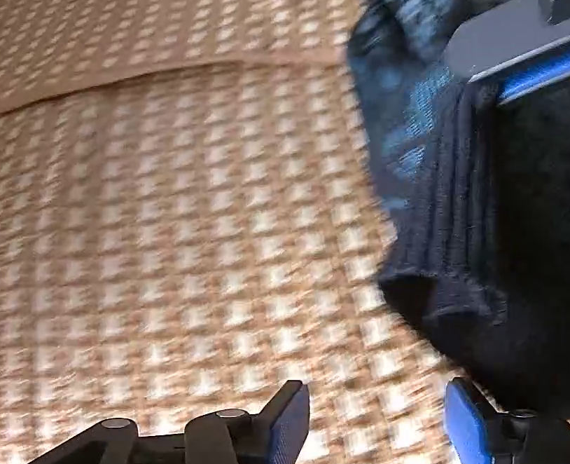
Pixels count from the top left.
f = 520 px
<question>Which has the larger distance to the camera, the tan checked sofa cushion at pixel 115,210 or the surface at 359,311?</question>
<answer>the tan checked sofa cushion at pixel 115,210</answer>
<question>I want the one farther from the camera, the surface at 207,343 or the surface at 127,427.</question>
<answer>the surface at 207,343</answer>
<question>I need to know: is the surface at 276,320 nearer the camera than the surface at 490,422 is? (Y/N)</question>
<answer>N</answer>
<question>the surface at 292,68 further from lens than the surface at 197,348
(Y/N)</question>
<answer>Y</answer>
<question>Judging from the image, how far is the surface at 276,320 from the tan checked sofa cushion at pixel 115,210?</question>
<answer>9.7 centimetres</answer>
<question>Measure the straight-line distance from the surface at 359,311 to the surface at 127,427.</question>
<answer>12.3 centimetres</answer>
